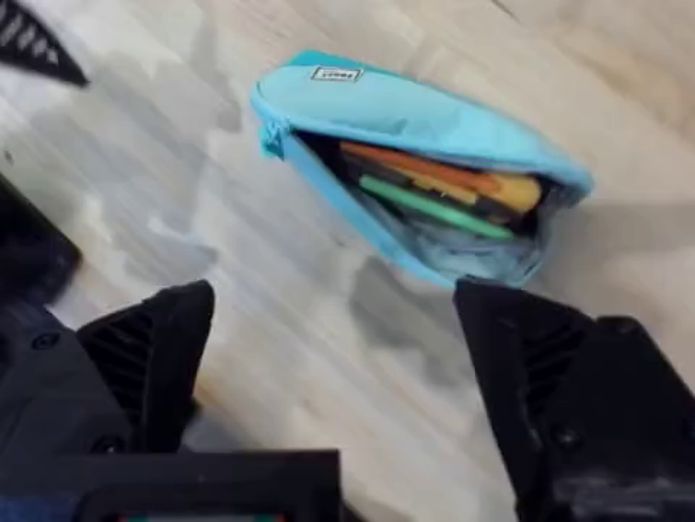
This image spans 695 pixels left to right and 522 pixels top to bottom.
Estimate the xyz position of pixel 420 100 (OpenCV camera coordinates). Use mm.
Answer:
(46, -102, 338)

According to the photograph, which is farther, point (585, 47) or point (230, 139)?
point (230, 139)

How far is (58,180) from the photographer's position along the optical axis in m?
0.483

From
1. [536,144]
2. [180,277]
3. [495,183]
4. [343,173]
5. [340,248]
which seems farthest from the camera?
[180,277]

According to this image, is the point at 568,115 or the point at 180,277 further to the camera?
the point at 180,277

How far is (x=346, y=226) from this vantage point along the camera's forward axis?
0.424 meters

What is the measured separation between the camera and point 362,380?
0.436 meters

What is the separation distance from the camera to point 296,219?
433 mm

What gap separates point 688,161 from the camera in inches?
14.30

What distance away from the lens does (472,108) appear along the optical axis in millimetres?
328

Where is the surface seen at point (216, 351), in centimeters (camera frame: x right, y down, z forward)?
(-11.6, 8.0, 46.5)

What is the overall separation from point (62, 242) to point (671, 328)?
50.3 cm

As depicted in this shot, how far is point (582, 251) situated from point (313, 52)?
0.245 metres

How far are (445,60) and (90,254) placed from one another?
13.93 inches

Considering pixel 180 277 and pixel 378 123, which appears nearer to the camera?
pixel 378 123

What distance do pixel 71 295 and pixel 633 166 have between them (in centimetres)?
48.5

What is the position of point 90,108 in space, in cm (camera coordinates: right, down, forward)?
(-23.1, -13.7, 46.6)

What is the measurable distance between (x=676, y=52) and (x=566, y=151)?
0.091 m

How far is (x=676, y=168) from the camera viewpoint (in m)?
0.365

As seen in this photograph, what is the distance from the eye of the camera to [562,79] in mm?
375

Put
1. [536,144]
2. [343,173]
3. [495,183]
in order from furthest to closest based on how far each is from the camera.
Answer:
[343,173], [495,183], [536,144]

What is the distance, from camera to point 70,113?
471mm

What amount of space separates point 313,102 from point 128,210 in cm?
22.5
